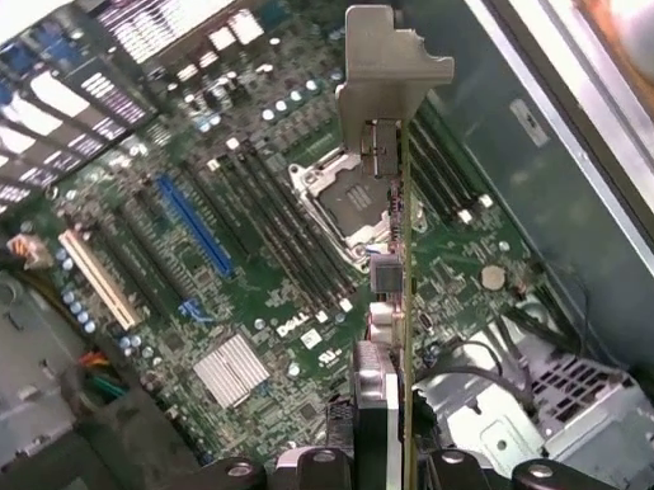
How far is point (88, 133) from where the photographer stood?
360mm

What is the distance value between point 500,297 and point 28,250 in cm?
35.8

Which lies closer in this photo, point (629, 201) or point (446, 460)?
point (446, 460)

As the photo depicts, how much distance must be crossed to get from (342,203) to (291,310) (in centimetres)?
9.3

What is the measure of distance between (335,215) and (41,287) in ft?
0.75

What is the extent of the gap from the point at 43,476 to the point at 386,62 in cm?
25.9

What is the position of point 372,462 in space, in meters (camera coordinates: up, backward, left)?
(-0.055, -0.124, -0.012)

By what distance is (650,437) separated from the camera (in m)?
0.27

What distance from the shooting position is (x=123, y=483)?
10.85 inches

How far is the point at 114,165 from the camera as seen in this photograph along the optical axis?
1.303ft

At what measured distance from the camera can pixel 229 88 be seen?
0.40 metres

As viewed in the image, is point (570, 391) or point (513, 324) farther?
point (513, 324)

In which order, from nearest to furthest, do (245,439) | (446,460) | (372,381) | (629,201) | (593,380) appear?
(446,460) → (372,381) → (629,201) → (593,380) → (245,439)

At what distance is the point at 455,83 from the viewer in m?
0.34

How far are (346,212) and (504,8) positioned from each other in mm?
187

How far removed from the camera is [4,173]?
1.115 feet

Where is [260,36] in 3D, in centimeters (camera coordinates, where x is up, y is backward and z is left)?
(15.3, -37.5, 4.8)

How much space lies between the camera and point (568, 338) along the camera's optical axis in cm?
40.1

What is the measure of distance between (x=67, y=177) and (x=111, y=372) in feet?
0.51

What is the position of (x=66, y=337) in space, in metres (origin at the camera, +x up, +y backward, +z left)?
(-0.068, -0.374, 0.191)

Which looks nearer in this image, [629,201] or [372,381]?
[372,381]

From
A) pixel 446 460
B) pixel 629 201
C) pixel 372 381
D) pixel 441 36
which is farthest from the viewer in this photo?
pixel 441 36

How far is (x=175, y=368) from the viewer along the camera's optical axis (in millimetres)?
389
